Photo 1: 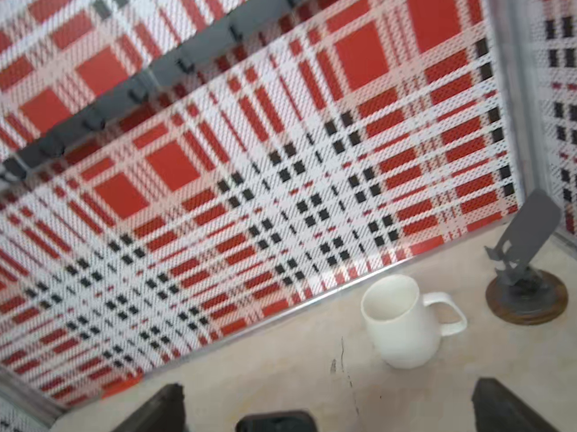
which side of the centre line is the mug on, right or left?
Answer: right
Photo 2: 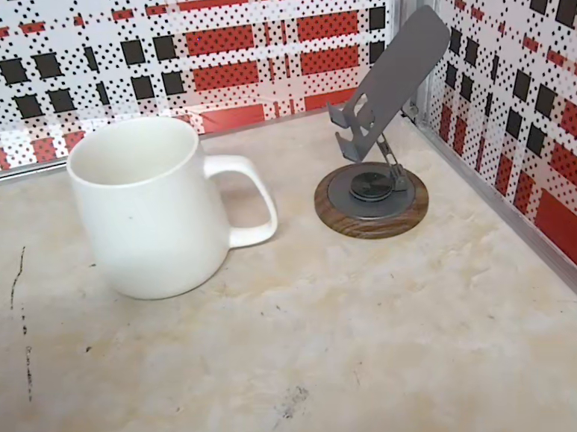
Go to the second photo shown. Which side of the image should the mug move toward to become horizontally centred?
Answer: right
